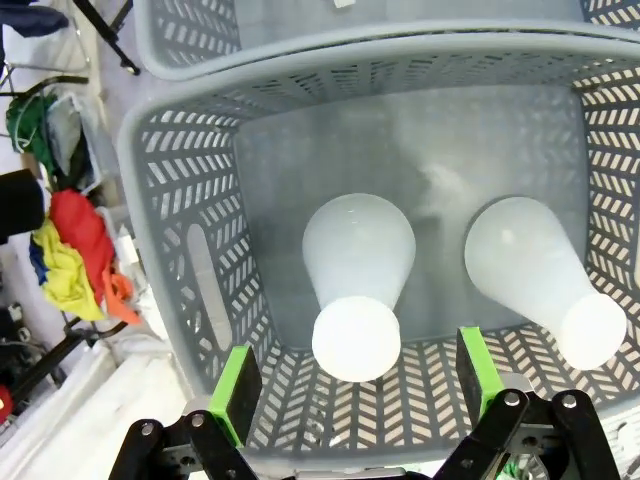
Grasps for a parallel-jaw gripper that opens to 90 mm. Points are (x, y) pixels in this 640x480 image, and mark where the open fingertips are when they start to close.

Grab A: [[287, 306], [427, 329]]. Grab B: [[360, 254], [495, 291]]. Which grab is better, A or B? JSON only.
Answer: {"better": "A", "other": "slips"}

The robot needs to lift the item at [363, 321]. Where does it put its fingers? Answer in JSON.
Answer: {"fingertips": [[305, 278], [412, 341]]}

